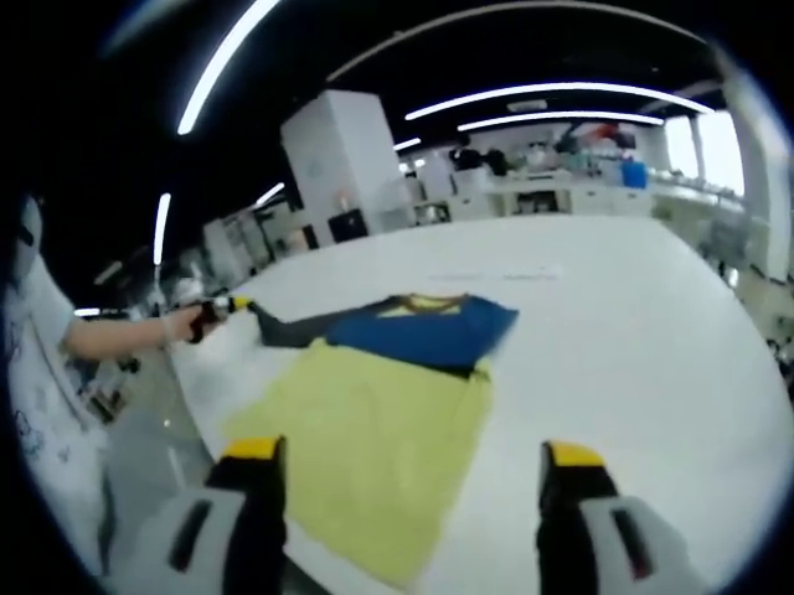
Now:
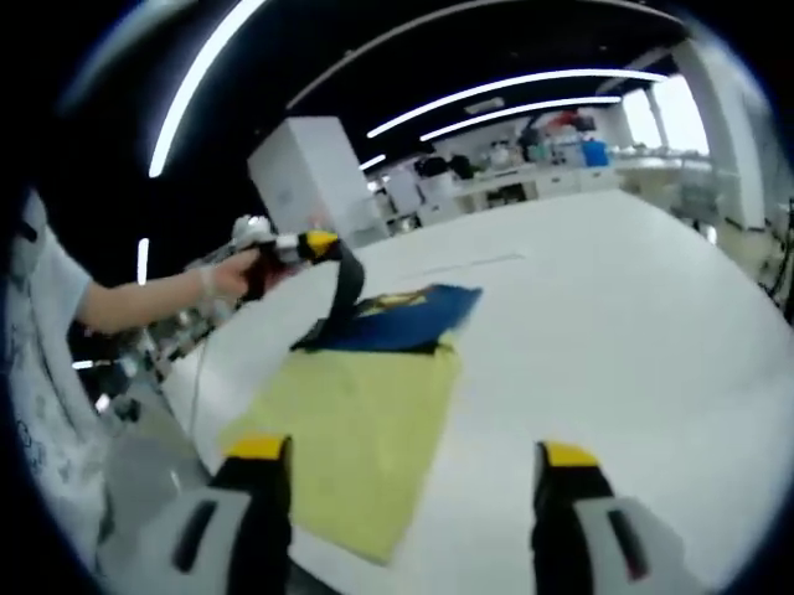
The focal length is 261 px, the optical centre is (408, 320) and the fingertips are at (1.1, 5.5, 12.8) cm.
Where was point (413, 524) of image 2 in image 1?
[436, 555]
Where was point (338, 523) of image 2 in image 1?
[354, 542]
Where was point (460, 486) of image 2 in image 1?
[484, 521]
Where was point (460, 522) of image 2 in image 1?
[481, 555]
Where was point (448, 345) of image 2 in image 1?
[483, 371]
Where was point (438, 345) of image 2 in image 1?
[474, 370]
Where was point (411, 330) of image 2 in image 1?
[442, 343]
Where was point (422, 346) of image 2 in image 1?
[455, 366]
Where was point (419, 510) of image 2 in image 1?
[442, 539]
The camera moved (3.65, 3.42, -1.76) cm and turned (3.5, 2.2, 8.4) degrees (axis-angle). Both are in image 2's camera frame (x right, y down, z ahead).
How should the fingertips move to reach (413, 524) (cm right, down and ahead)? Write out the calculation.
In image 1: (436, 555)
Lens distortion: too large to triangulate
Estimated depth ≈ 15.0 cm
Right of the camera ≈ 0.3 cm
Down from the camera ≈ 15.1 cm
Offset = (right, down, depth) − fingertips = (0.3, 15.1, 15.0) − (1.1, 5.5, 12.8) = (-0.8, 9.6, 2.2) cm
If I closed now, would that point be between the fingertips? no
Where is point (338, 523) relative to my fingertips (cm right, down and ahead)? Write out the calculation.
In image 1: (354, 542)
Lens distortion: too large to triangulate
Estimated depth ≈ 16.5 cm
Right of the camera ≈ -6.0 cm
Down from the camera ≈ 17.2 cm
Offset = (right, down, depth) − fingertips = (-6.0, 17.2, 16.5) − (1.1, 5.5, 12.8) = (-7.1, 11.7, 3.7) cm
If I closed now, would that point be between the fingertips? no
